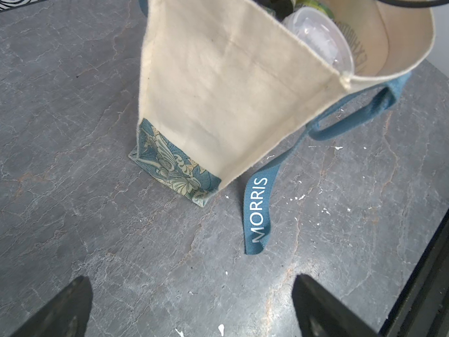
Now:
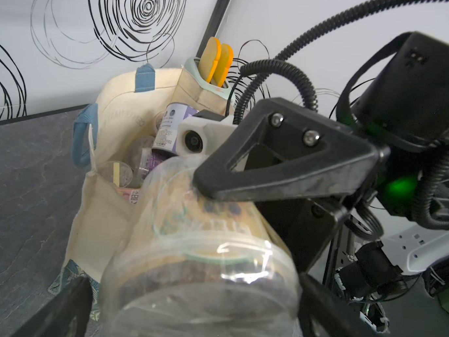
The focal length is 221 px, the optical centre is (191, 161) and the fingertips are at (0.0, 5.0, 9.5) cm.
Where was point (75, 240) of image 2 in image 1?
[147, 88]
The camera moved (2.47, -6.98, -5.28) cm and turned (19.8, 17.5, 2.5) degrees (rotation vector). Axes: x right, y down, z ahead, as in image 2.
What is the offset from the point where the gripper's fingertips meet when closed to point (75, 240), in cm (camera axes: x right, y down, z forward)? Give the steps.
Same point in image 1: (147, 88)
Lens distortion: small, but non-square pixels can throw off triangulation
Estimated depth ≈ 23.9 cm
Right of the camera ≈ -12.5 cm
Down from the camera ≈ 8.0 cm
From the fingertips = (right, down, depth) − fingertips = (-12.5, 8.0, 23.9) − (0.0, 5.0, 9.5) = (-12.5, 3.0, 14.4) cm
If I closed now, would that point be between the fingertips? no
